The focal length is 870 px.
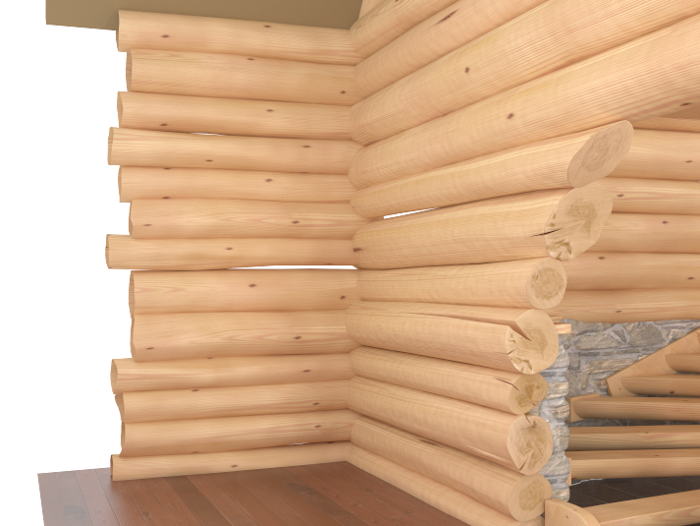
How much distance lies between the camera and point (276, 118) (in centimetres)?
859

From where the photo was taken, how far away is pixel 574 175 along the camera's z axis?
5.51 meters

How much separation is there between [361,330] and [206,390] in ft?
5.31

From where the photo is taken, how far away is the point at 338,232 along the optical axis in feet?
29.1

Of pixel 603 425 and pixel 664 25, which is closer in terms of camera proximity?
pixel 664 25

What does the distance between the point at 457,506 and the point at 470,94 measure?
317 cm

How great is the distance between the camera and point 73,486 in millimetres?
7877

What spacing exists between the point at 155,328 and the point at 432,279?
2695 mm

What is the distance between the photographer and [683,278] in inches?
319

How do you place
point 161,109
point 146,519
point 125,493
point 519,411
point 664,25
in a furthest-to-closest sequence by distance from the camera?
point 161,109 → point 125,493 → point 146,519 → point 519,411 → point 664,25

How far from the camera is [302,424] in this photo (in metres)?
8.68

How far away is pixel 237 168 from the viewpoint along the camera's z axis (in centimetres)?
854

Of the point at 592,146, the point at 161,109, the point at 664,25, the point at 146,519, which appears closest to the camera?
the point at 664,25

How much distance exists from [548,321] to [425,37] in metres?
2.72

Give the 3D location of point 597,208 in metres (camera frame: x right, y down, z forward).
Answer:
(1.65, -0.36, 5.83)

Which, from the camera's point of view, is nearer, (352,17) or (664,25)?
(664,25)

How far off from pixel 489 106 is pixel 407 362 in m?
2.46

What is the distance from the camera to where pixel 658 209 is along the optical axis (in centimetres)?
809

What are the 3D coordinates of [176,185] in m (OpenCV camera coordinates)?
(-1.65, -0.73, 8.30)

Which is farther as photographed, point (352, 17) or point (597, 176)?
point (352, 17)

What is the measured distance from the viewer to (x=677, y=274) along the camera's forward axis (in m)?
8.06

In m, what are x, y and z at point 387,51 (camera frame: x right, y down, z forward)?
(0.34, -1.94, 8.13)

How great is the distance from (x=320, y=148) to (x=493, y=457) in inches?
149
